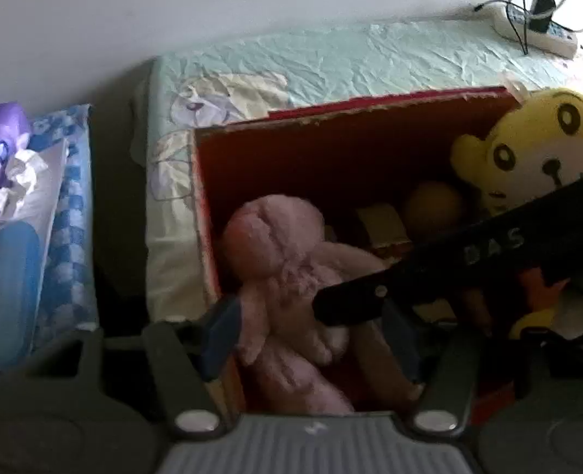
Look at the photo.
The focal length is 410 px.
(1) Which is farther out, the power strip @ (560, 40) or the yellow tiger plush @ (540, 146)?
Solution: power strip
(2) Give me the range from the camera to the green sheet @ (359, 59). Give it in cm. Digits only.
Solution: 51.6
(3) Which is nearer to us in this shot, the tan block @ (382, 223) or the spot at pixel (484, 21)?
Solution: tan block @ (382, 223)
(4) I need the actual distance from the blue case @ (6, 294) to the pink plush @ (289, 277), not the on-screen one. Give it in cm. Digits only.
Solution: 25.5
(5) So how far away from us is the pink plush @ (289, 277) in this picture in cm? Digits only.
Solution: 21.5
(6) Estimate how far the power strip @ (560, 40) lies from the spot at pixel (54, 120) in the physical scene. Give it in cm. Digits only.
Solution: 81.2
